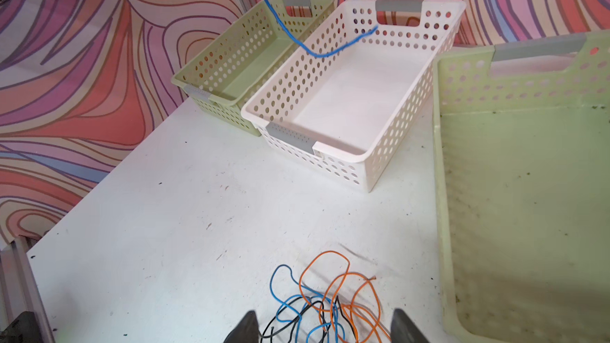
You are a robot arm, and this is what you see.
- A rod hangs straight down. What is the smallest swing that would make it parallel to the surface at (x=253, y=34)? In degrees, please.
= 2
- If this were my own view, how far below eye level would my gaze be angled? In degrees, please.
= 49
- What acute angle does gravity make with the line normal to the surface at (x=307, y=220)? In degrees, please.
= 0
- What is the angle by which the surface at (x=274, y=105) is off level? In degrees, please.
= 87
